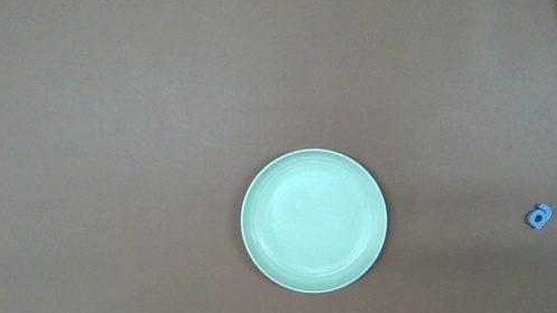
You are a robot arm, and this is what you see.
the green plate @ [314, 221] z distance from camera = 61.5 cm
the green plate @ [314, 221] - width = 20.1 cm
